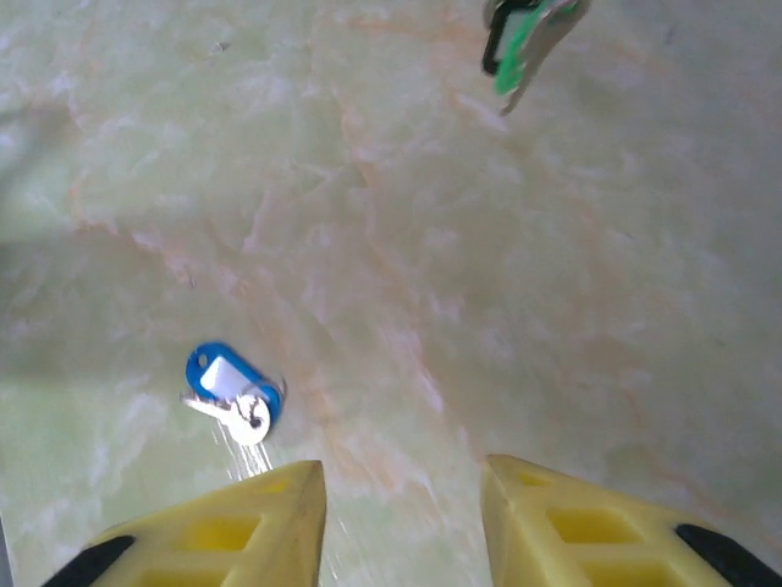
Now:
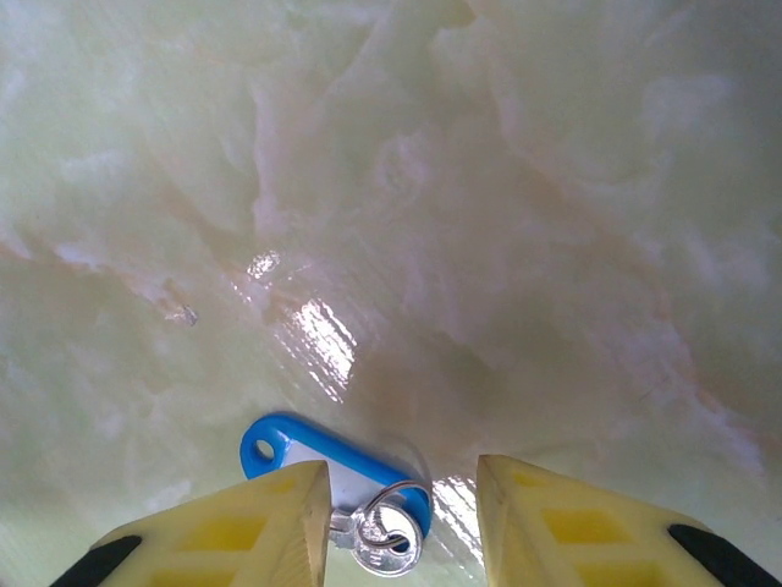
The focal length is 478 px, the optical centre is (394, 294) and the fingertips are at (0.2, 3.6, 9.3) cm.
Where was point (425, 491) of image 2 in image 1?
[280, 396]
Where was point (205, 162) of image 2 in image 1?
[230, 212]
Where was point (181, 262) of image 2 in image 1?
[198, 255]
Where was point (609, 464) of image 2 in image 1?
[375, 398]
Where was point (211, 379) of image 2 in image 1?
[188, 318]
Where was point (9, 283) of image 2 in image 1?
[97, 245]
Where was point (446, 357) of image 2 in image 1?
[312, 328]
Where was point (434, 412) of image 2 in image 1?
[298, 355]
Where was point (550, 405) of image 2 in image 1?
[354, 361]
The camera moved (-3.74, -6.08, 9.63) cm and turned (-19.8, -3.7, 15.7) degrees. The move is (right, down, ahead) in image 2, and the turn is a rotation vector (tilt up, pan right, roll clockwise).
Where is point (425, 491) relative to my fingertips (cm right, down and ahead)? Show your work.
Match in image 1: (280, 396)
Lens distortion: small
Without the rotation = (280, 396) rotated by (19.8, 3.7, -15.7) degrees = (323, 253)
Disparity in y = 253 - 491 = -238 px
Pixels from centre = 253 - 294 = -41 px
Depth = (focal length * move down - pixels from centre * move ahead) / disparity = (478 * (-6.08) - (-41) * 9.63) / (-238) = (-2906.24 - (-394.83)) / (-238) = -2511.41 / (-238) = 10.6 cm
Right of the camera = (x - centre x) * depth / focal length = (425 - 394) * 10.6 / 478 = 0.7 cm
Down from the camera = (y - centre y) * depth / focal length = (491 - 294) * 10.6 / 478 = 4.4 cm
Offset = (right, down, depth) - fingertips = (0.7, 4.4, 10.6) - (0.2, 3.6, 9.3) = (0.5, 0.8, 1.3) cm
If I closed now, would that point be between the fingertips? maybe
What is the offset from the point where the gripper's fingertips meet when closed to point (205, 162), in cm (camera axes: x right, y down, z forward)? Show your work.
Match in image 1: (230, 212)
Lens distortion: small
Without the rotation = (230, 212) rotated by (19.8, 3.7, -15.7) degrees = (207, 81)
Disparity in y = 81 - 162 = -81 px
Pixels from centre = 81 - 294 = -213 px
Depth = (focal length * move down - pixels from centre * move ahead) / disparity = (478 * (-6.08) - (-213) * 9.63) / (-81) = (-2906.24 - (-2051.19)) / (-81) = -855.05 / (-81) = 10.6 cm
Right of the camera = (x - centre x) * depth / focal length = (205 - 394) * 10.6 / 478 = -4.2 cm
Down from the camera = (y - centre y) * depth / focal length = (162 - 294) * 10.6 / 478 = -2.9 cm
Offset = (right, down, depth) - fingertips = (-4.2, -2.9, 10.6) - (0.2, 3.6, 9.3) = (-4.4, -6.5, 1.3) cm
If I closed now, would that point be between the fingertips? no
